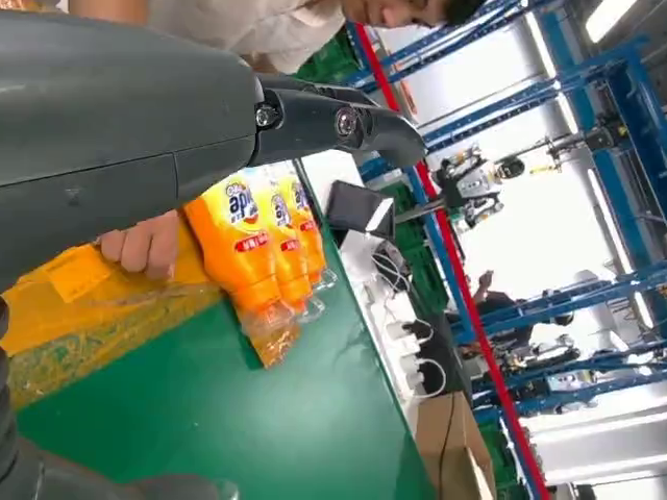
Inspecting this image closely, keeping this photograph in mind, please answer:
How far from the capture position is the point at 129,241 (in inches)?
14.57

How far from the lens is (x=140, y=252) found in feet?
1.23

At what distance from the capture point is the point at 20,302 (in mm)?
287

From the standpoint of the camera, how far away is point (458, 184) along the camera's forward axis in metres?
3.64
